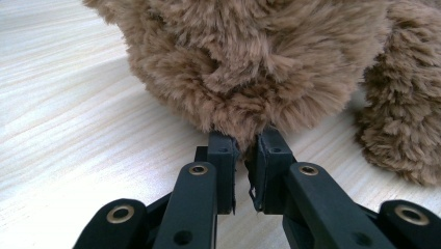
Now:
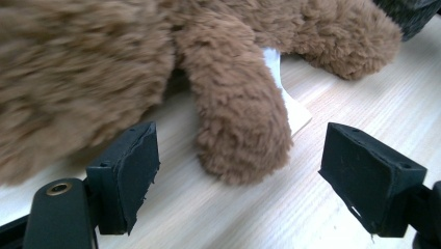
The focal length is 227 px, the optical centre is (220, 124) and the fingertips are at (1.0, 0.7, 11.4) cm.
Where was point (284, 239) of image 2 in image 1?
out of view
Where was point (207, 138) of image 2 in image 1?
[399, 127]
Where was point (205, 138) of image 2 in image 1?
[395, 128]
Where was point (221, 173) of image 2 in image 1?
[411, 170]
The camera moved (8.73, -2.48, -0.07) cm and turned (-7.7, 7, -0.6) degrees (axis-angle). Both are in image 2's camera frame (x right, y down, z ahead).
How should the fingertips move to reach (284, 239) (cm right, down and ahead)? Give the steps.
In image 1: out of view, so can't triangulate
Estimated depth ~ 13.5 cm
Right of the camera = (x - centre x) * depth / focal length = (284 - 220) * 13.5 / 227 = 3.8 cm
Down from the camera = (y - centre y) * depth / focal length = (239 - 124) * 13.5 / 227 = 6.8 cm
From the fingertips = (right, down, depth) - fingertips = (3.8, 6.8, 13.5) - (1.0, 0.7, 11.4) = (2.8, 6.1, 2.1) cm
Between the fingers? no
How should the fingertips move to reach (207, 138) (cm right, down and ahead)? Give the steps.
In image 1: (399, 127)
Lens distortion: small
Without the rotation = (399, 127) rotated by (7.7, -7, 0.6) degrees = (359, 99)
Shift in x = 359 - 207 = 152 px
Pixels from centre = 359 - 220 = 139 px
Depth = (focal length * move right - pixels from centre * move ahead) / shift = (227 * 8.73 - 139 * (-0.07)) / 152 = (1981.71 - (-9.73)) / 152 = 1991.44 / 152 = 13.1 cm
Right of the camera = (x - centre x) * depth / focal length = (207 - 220) * 13.1 / 227 = -0.8 cm
Down from the camera = (y - centre y) * depth / focal length = (138 - 124) * 13.1 / 227 = 0.8 cm
From the fingertips = (right, down, depth) - fingertips = (-0.8, 0.8, 13.1) - (1.0, 0.7, 11.4) = (-1.8, 0.1, 1.7) cm
Between the fingers? no
